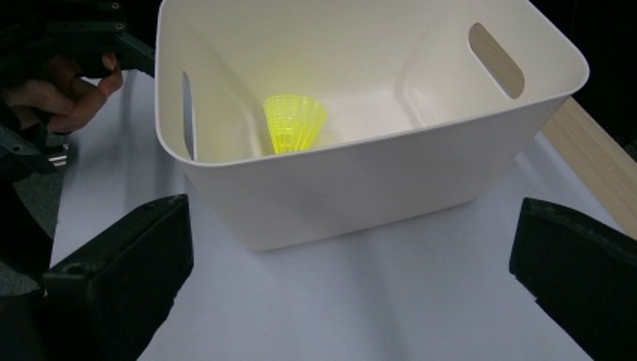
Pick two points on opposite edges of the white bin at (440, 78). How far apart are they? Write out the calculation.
True size ≈ 23.1 cm
Edges: (156, 124), (543, 124)
Apparent size = 543 − 156 = 387 px
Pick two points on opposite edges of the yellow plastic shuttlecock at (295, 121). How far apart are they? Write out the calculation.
True size ≈ 5.8 cm
Edges: (267, 126), (327, 116)
Apparent size = √((327 − 267)² + (126 − 116)²) = 61 px
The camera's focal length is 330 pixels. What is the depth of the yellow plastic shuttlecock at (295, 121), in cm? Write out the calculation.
Distance from the camera = focal length × true size ÷ apparent size = 330 × 5.8 ÷ 61 = 31.4 cm
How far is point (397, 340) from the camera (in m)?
0.25
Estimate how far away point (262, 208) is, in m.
0.21
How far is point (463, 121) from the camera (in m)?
0.17
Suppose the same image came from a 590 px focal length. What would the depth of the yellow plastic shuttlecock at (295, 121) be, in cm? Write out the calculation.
Distance from the camera = focal length × true size ÷ apparent size = 590 × 5.8 ÷ 61 = 56.1 cm
